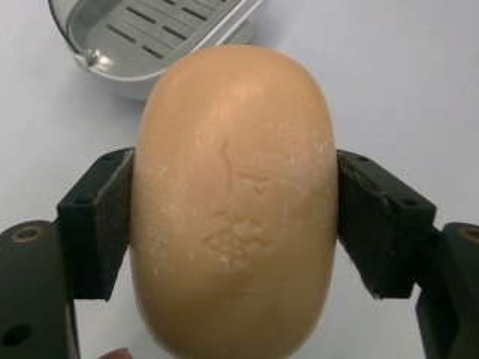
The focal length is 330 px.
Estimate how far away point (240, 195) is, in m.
0.079
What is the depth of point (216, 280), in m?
0.077
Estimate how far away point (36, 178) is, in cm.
19.5
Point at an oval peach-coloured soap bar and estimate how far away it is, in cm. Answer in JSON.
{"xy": [234, 238], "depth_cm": 7.8}
